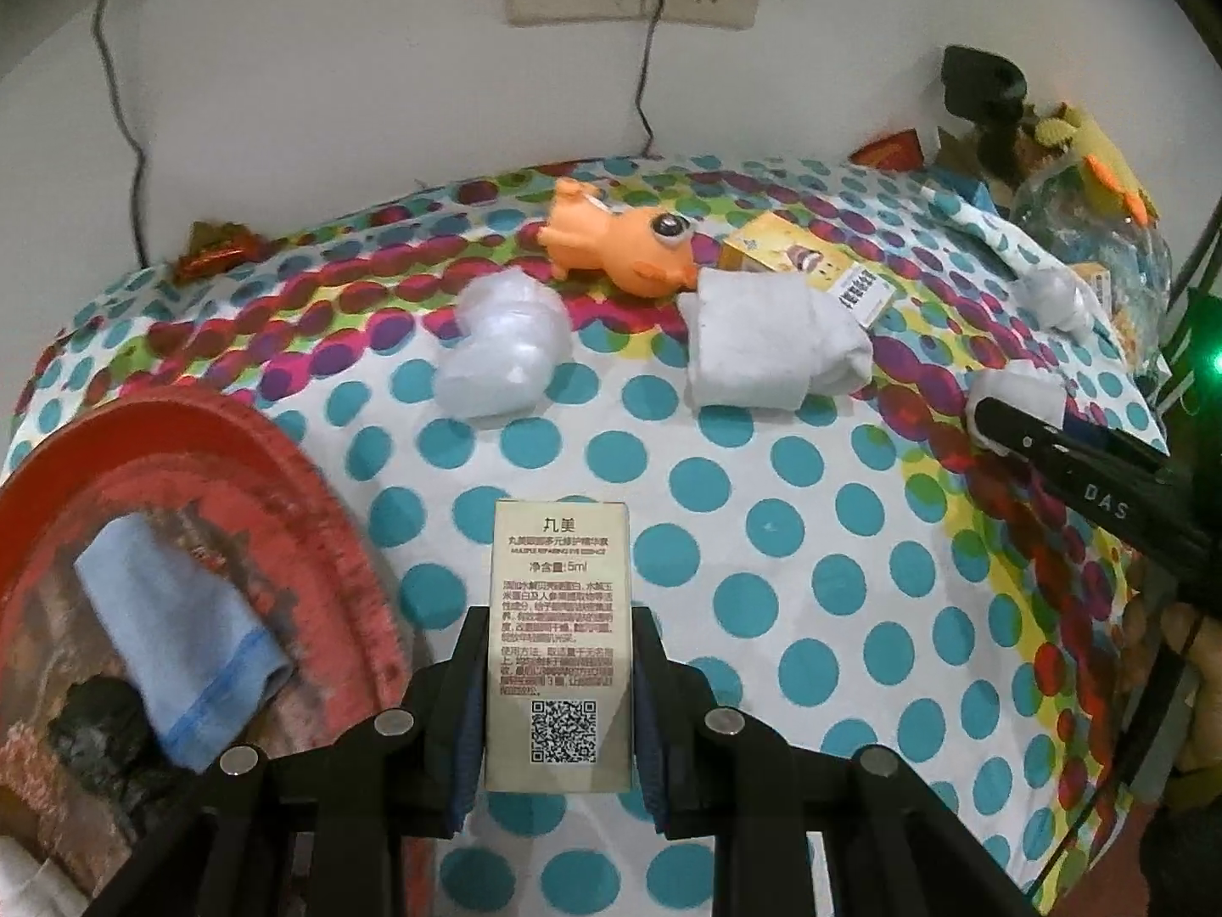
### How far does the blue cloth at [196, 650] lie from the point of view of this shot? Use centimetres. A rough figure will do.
Estimated at 15 cm.

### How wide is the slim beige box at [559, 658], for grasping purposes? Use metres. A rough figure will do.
About 0.03 m across.

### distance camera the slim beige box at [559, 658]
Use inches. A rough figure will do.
Roughly 4 in.

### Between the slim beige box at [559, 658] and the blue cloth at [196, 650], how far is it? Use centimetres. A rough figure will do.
Approximately 14 cm.

